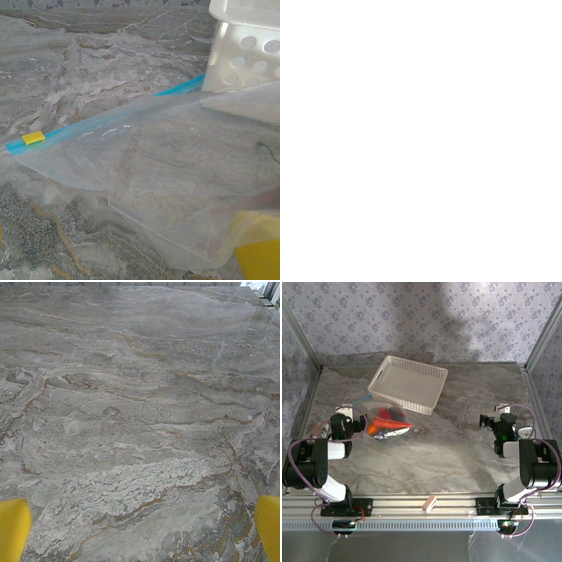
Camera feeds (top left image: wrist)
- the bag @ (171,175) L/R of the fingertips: Right.
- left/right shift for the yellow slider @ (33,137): 70 millimetres left.
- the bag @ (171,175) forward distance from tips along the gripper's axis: 78 millimetres.
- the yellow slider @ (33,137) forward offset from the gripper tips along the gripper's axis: 114 millimetres.
